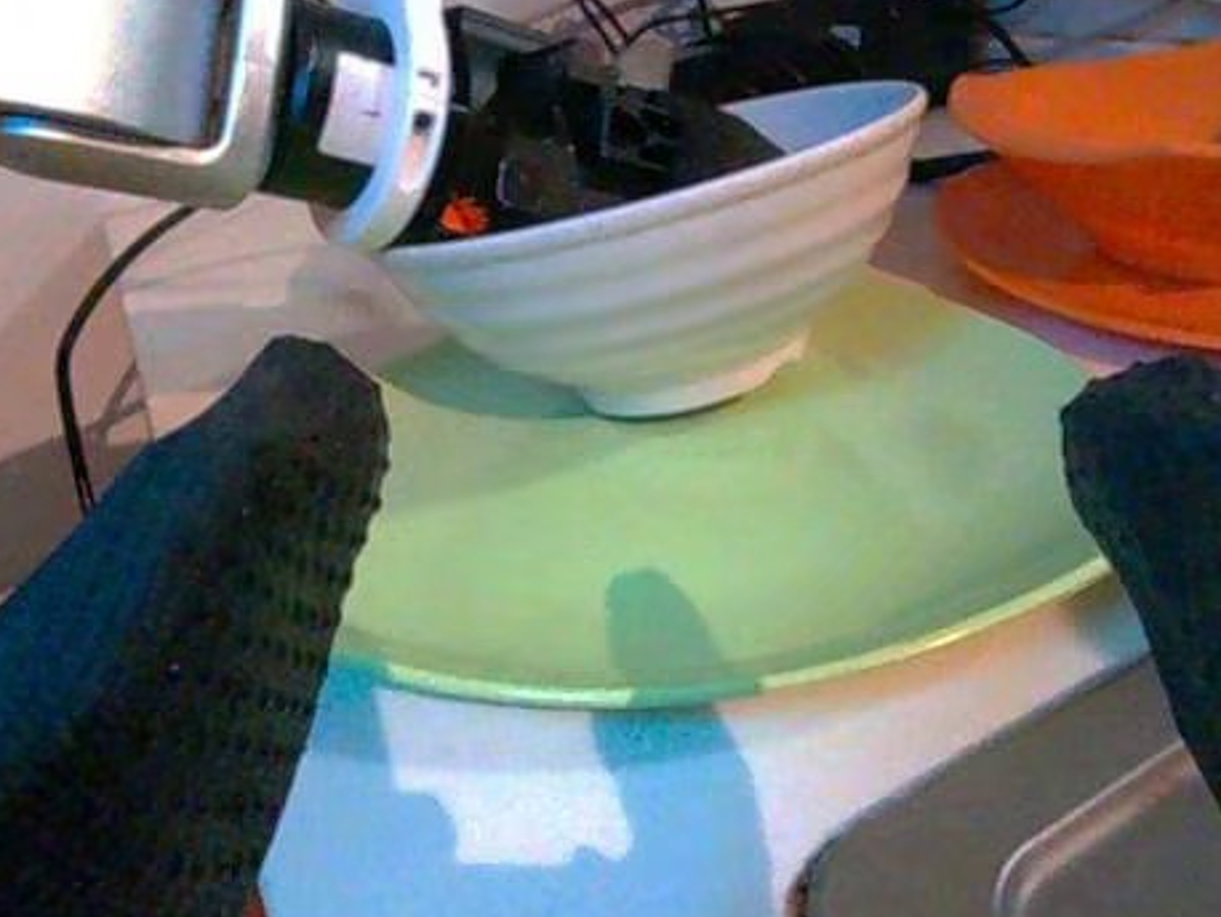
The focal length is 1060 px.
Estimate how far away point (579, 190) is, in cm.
25.5
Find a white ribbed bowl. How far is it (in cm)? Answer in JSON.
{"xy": [665, 302], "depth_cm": 24.2}
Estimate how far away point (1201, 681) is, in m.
0.081
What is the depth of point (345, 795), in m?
0.189
